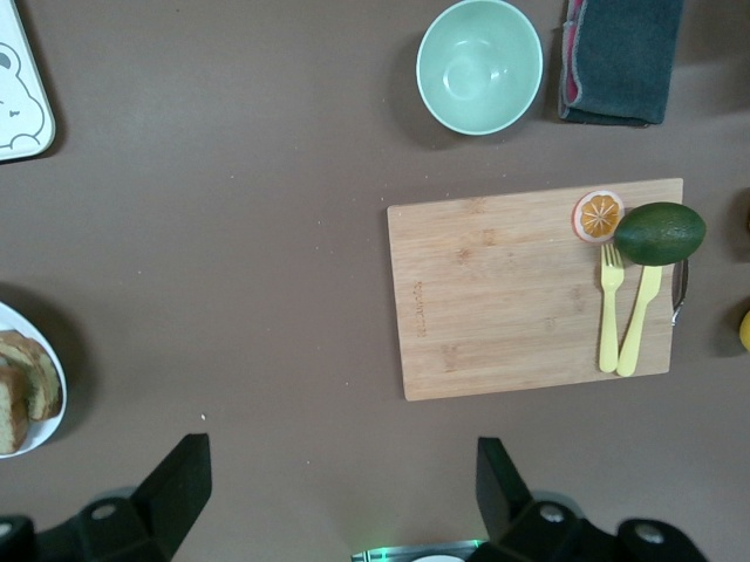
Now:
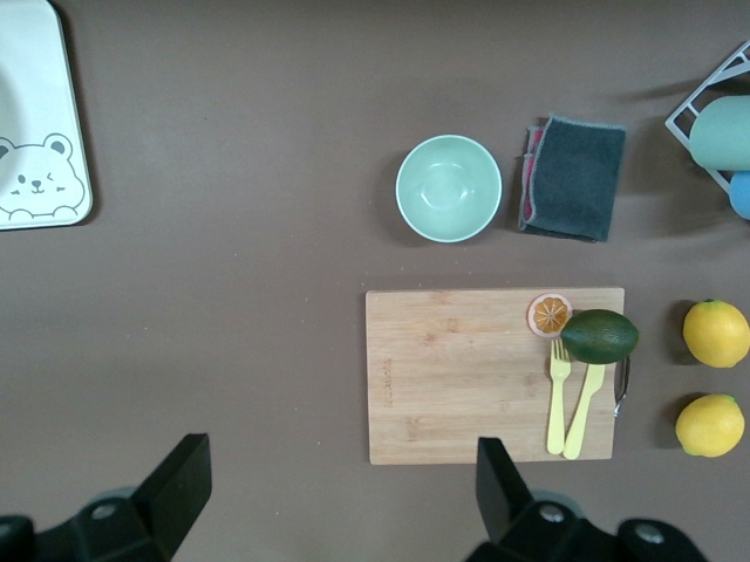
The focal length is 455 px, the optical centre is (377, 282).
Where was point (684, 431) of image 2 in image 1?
[748, 336]
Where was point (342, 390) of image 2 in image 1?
[368, 322]
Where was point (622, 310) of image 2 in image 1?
[682, 203]
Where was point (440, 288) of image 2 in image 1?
[471, 196]
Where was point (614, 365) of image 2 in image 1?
[672, 268]
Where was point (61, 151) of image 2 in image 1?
[7, 65]
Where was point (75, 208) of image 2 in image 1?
[36, 137]
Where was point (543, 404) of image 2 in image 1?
[593, 318]
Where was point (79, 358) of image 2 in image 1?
[68, 313]
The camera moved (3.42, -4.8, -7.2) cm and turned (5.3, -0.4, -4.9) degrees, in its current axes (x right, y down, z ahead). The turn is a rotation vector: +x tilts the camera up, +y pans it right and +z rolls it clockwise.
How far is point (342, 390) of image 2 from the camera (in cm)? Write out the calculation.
Match in image 1: (368, 322)
Lens distortion: small
With the camera's turn undone = (368, 322) rotated by (-5.3, 0.4, 4.9) degrees = (366, 364)
Shift in y = 364 - 390 = -26 px
Pixels from centre = 364 - 282 = 82 px
Depth = (focal length * move down - pixels from centre * move ahead) / shift = (455 * (-4.8) - 82 * (-7.2)) / (-26) = (-2184 - (-590.4)) / (-26) = -1593.6 / (-26) = 61.3 cm
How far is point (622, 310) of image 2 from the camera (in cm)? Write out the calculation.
Match in image 1: (682, 203)
Lens distortion: small
With the camera's turn undone = (682, 203) rotated by (-5.3, 0.4, 4.9) degrees = (688, 272)
Shift in x = 688 - 622 = 66 px
Pixels from centre = 688 - 377 = 311 px
Depth = (focal length * move right - pixels from centre * move ahead) / shift = (455 * 3.42 - 311 * (-7.2)) / 66 = (1556.1 - (-2239.2)) / 66 = 3795.3 / 66 = 57.5 cm
